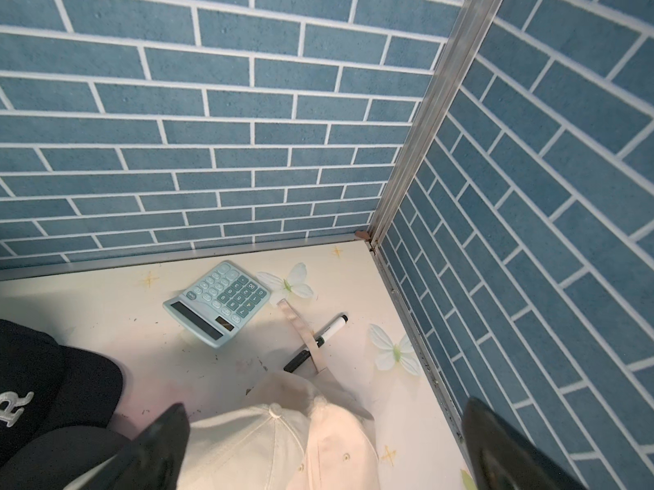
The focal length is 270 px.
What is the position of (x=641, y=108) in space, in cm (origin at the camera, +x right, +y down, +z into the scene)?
(30.7, -12.4, 28.3)

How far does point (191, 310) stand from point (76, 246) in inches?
10.08

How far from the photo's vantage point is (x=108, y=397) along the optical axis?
370 mm

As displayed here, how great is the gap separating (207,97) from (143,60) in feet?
0.258

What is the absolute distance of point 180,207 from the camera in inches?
19.95

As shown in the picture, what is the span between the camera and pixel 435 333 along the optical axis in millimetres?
573

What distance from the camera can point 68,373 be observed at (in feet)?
1.223

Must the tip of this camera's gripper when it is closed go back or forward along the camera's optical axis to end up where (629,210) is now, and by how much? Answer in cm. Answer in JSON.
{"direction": "forward", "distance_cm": 19.9}

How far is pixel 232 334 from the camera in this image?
453 millimetres

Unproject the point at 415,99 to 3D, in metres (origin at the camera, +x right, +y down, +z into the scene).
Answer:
(0.148, -0.227, 0.475)

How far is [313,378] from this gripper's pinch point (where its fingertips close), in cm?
40.7

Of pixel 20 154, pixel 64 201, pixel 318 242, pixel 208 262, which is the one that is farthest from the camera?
pixel 318 242

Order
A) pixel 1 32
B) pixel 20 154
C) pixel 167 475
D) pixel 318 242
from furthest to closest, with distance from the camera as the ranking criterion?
pixel 318 242
pixel 20 154
pixel 1 32
pixel 167 475

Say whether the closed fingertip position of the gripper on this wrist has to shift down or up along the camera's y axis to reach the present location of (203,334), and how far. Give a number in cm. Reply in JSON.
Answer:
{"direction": "down", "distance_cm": 8.1}

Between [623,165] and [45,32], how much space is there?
626mm

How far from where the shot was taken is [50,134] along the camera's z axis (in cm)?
36.2

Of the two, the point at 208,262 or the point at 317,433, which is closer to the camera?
the point at 317,433

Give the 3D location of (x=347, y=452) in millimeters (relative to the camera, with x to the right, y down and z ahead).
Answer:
(24, 233, 326)

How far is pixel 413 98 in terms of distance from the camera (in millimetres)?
474

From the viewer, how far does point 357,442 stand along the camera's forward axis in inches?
13.00

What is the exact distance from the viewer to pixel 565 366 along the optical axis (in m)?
0.351

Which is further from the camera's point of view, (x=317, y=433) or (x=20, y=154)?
(x=20, y=154)

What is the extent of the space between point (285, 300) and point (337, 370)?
0.156 metres

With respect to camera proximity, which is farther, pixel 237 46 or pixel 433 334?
pixel 433 334

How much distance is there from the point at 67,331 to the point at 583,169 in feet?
2.449

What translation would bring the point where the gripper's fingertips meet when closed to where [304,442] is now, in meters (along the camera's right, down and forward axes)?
(-0.021, 0.139, 0.188)

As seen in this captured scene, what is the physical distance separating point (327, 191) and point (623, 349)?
18.47 inches
